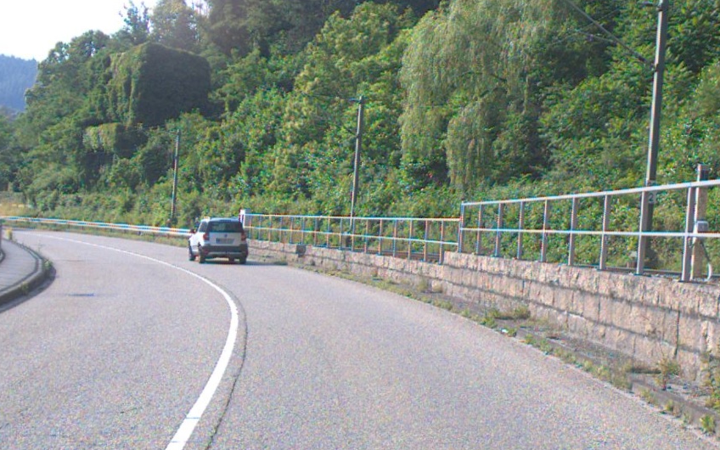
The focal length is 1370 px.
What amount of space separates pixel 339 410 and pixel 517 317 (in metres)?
11.2

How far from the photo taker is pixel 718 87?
154ft

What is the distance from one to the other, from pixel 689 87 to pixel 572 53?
9.34 m

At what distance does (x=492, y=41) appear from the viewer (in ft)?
206

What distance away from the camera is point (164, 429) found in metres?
10.5

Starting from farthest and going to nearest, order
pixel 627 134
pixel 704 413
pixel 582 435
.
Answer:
pixel 627 134 > pixel 704 413 > pixel 582 435

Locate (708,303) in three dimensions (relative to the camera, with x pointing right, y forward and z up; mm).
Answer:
(3484, 13559, -748)

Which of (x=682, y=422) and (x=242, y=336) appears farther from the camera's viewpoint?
(x=242, y=336)

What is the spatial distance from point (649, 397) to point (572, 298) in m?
7.22

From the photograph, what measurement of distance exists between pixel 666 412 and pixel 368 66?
6912 cm

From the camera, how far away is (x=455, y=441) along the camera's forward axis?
9.91 m

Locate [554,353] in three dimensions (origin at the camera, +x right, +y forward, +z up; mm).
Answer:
(2438, 17091, -1538)

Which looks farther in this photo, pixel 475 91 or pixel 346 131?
pixel 346 131

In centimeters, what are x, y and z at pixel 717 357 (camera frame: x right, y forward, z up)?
(304, 1153, -107)

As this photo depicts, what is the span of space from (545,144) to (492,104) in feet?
15.8

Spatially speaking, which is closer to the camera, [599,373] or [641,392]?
[641,392]

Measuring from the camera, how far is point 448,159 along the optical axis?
6202 centimetres

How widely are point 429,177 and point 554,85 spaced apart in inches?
537

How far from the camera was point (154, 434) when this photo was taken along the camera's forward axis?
1021 cm

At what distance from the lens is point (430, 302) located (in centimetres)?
2855

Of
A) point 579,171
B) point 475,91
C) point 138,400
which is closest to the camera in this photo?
point 138,400

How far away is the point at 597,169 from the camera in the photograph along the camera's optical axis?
46.0 meters

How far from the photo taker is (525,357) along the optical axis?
16490mm
